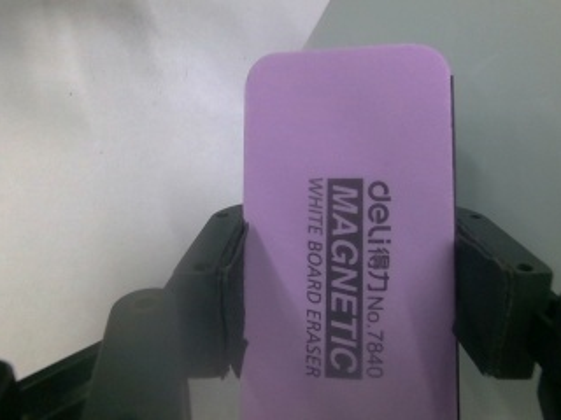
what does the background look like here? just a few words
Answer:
plain whitish surface beside a grey-green one
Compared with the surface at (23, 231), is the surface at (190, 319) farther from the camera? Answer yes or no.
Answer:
no
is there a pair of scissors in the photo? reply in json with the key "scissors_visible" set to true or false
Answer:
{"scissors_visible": false}
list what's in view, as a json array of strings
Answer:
["purple whiteboard eraser", "black gripper fingers", "whitish surface", "grey-green surface"]
